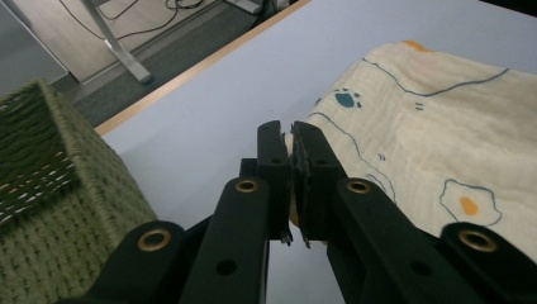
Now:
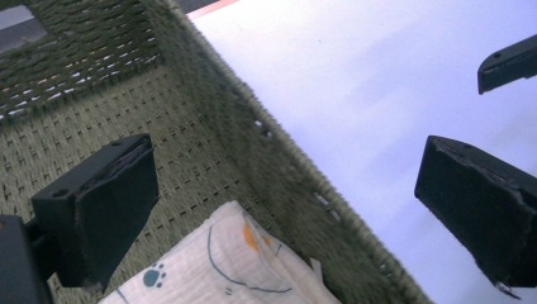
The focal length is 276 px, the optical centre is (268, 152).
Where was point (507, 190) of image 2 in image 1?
on the gripper
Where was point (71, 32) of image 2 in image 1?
[6, 163]
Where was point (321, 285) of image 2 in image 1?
out of view
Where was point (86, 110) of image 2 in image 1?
[37, 230]
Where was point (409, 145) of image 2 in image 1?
hidden
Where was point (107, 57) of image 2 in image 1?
[52, 173]
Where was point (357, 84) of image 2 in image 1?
hidden
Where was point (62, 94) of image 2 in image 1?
[13, 215]
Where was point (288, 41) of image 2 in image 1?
[237, 116]
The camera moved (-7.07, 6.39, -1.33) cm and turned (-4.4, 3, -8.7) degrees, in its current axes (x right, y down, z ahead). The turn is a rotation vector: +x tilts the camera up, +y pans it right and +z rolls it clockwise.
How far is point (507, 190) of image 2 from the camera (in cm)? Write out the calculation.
Match in image 1: it moves with the camera, so can't triangulate
Estimated depth ≈ 5.9 cm
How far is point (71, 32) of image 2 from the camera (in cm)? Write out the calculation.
Match in image 1: (6, 163)
Lens distortion: small
Without the rotation = (6, 163) rotated by (4.4, -3, 8.7) degrees = (-21, 99)
Disparity in x = -21 - 71 = -92 px
Pixels from centre = -21 - 268 = -289 px
Depth = (focal length · move right - pixels from centre · move ahead) / disparity = (276 · (-7.07) - (-289) · (-1.33)) / (-92) = (-1951.32 - 384.37) / (-92) = -2335.69 / (-92) = 25.4 cm
